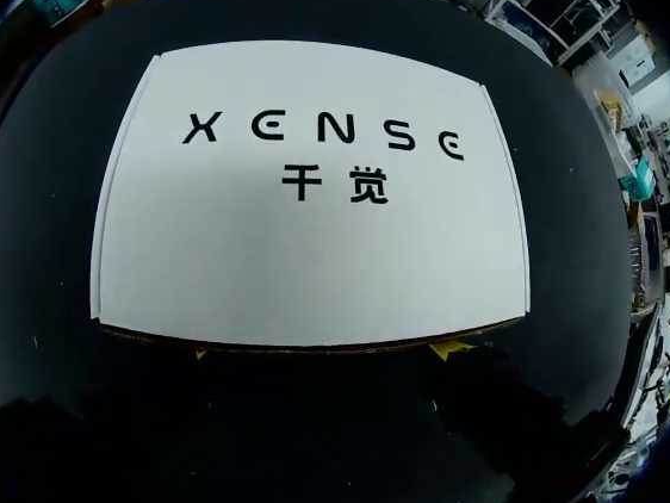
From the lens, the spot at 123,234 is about 69 mm away.
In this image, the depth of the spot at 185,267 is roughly 72 mm.
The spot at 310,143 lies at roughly 86 mm from the camera.
